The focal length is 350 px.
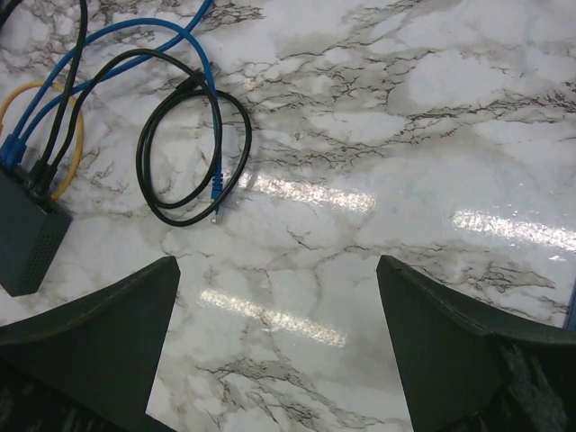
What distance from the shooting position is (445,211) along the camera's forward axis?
0.248m

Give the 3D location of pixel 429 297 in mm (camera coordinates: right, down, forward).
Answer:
(38, 22, 96)

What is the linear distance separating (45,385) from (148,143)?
12.07 inches

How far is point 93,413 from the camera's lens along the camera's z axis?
0.085 meters

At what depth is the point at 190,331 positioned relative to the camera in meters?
0.311

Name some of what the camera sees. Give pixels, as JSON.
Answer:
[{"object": "coiled black cable", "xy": [140, 162]}]

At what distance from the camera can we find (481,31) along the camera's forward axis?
0.818ft

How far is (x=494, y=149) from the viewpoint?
240 millimetres

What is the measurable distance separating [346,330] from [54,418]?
0.216m

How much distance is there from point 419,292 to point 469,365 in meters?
0.030

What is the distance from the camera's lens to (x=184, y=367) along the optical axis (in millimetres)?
311

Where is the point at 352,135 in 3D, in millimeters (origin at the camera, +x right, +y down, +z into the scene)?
(48, -64, 276)

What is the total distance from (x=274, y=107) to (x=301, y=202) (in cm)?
8.6

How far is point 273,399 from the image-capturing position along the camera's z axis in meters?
0.279

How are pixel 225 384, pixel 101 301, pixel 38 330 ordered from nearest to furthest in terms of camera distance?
pixel 38 330 < pixel 101 301 < pixel 225 384

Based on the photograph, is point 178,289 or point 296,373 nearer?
point 296,373

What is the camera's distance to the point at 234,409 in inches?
11.42

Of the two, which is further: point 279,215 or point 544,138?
point 279,215
